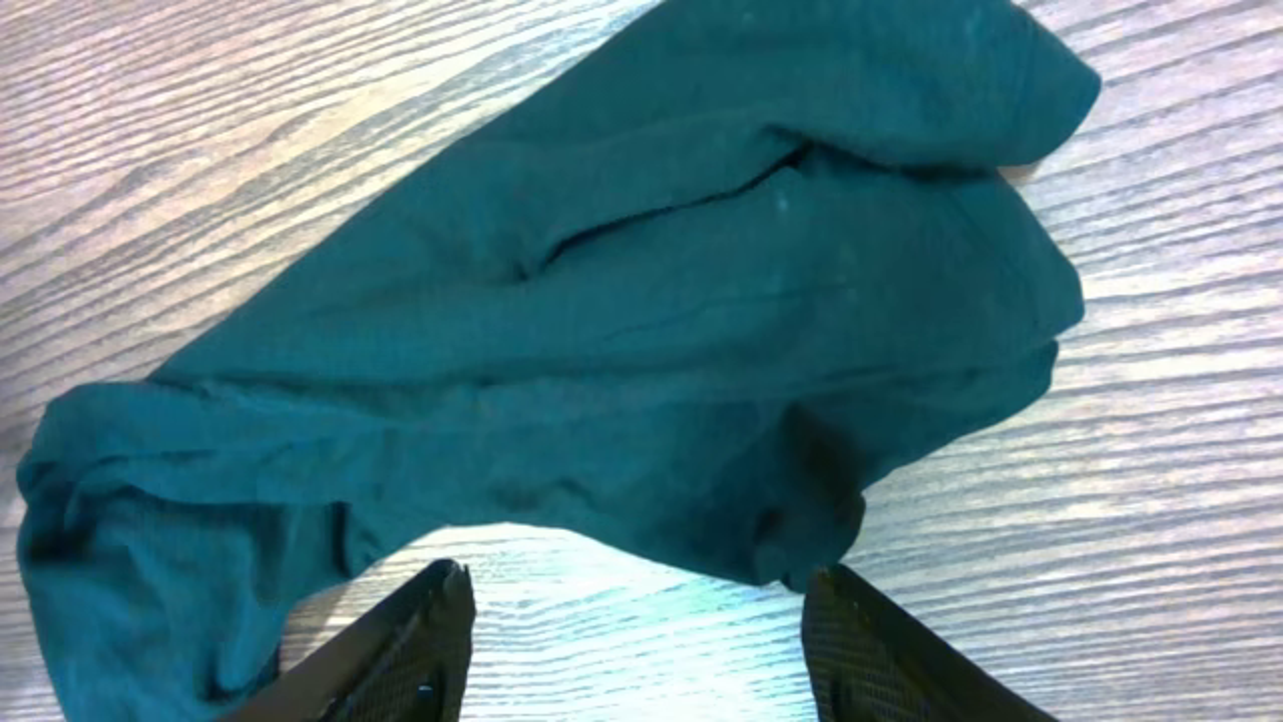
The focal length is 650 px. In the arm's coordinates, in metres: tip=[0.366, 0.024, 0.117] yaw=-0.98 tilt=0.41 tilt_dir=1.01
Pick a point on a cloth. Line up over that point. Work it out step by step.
Cloth: pixel (710, 287)
Where the gripper would land: (700, 447)
Error right in the picture ≈ 0.004 m
Error up in the picture ≈ 0.050 m
Picture right, in the arm's axes = (cos(yaw), sin(yaw)) = (cos(-0.98), sin(-0.98)) = (0.557, -0.830)
Picture up, in the arm's axes = (-sin(yaw), cos(yaw)) = (0.830, 0.557)
Move = error right × picture right + error up × picture up = 0.004 × (0.557, -0.830) + 0.050 × (0.830, 0.557) = (0.044, 0.025) m
Goal = tip + move = (0.366, 0.024) + (0.044, 0.025) = (0.410, 0.049) m
Length of the move = √(0.044² + 0.025²) = 0.051 m
Lined up already (within 0.02 m)? 0.051 ≥ 0.02, so no
